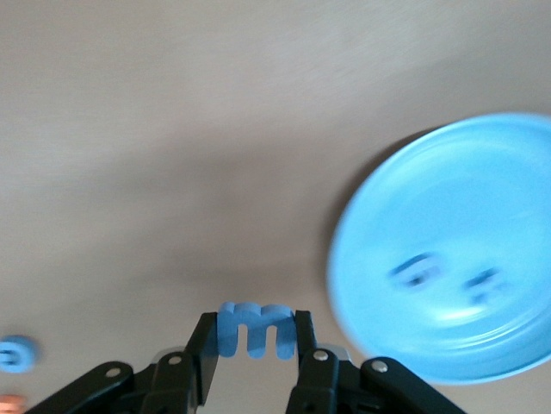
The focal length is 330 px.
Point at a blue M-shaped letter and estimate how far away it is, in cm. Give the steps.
Pixel: (254, 325)
Edges: (255, 358), (258, 304)
Span in the image = √((258 − 255)² + (358 − 304)²) = 54 px
Actual span ≈ 2.6 cm
Distance = focal length × actual span ÷ span in the image = 330 × 2.6 ÷ 54 = 15.9 cm
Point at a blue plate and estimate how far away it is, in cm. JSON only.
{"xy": [448, 277], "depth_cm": 25.1}
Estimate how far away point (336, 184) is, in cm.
23.5
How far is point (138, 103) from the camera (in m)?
0.222
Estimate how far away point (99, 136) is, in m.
0.228
